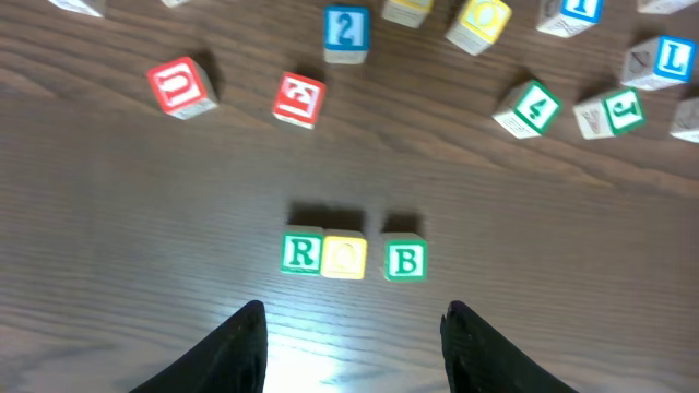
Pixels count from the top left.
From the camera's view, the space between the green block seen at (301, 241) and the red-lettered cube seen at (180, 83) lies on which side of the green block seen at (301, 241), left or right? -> left
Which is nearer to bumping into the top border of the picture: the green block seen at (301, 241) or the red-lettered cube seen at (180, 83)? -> the red-lettered cube
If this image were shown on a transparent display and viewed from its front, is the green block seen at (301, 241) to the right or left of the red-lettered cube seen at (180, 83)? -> right
